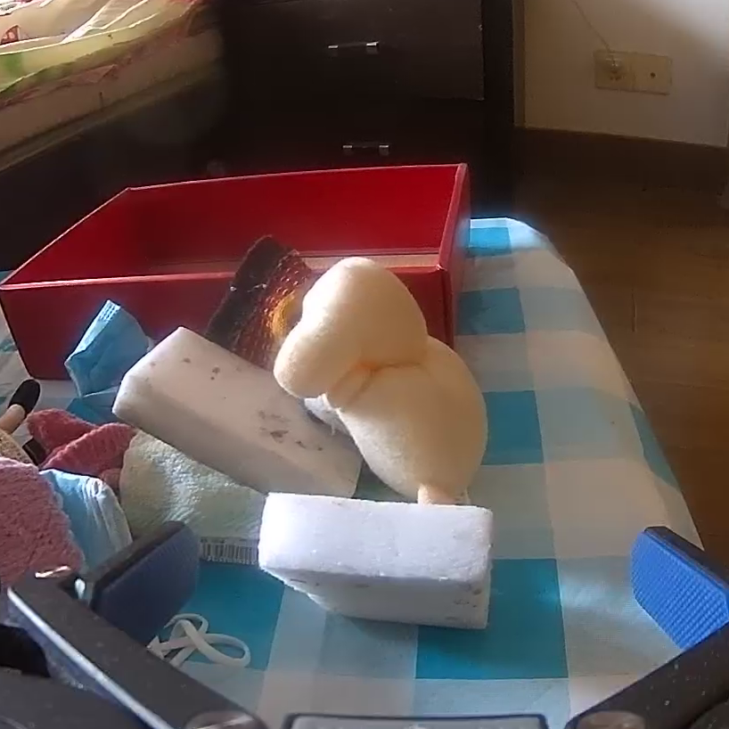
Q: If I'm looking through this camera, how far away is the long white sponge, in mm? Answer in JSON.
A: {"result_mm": 250}
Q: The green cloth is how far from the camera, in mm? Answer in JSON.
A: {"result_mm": 255}
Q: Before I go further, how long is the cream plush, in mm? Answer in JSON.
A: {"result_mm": 92}
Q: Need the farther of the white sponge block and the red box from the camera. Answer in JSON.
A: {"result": "red box"}
